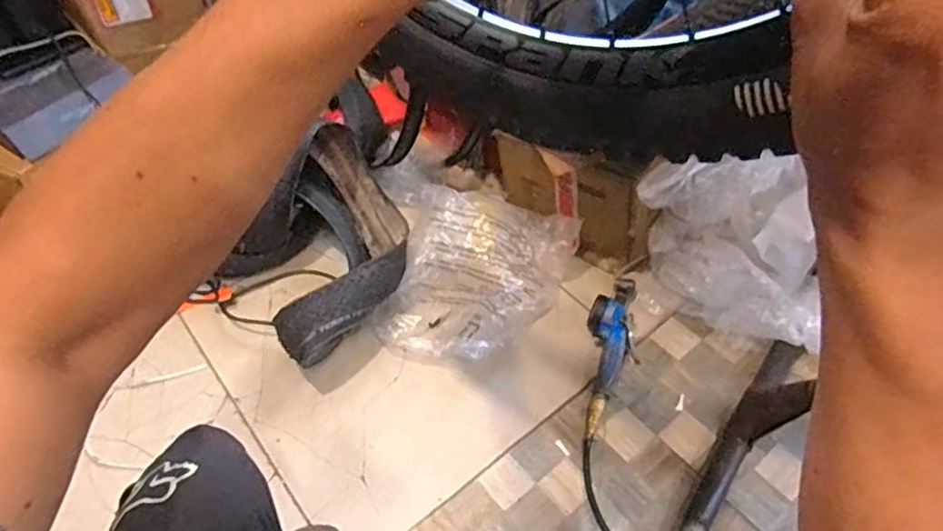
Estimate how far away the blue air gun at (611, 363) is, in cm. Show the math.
Endpoints: (601, 294), (591, 441)
Actual size: about 25.4 cm
Size in pixels = sqrt((601 - 591)^2 + (441 - 294)^2) = 147 px
Focal length: about 620 px
Distance from the camera = focal length * actual size / size in pixels = 620 * 25.4 / 147 = 107.1 cm
